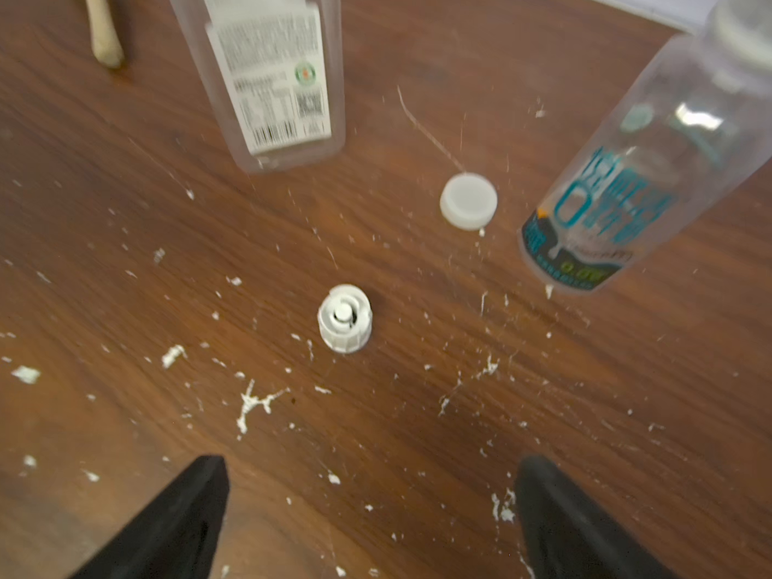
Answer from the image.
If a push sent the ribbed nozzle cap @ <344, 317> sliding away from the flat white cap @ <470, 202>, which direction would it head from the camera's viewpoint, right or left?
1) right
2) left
2) left
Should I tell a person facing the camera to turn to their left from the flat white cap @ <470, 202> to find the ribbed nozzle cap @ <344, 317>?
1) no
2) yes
1) no
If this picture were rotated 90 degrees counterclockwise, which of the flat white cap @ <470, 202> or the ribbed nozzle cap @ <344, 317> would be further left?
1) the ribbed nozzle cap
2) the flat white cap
2) the flat white cap
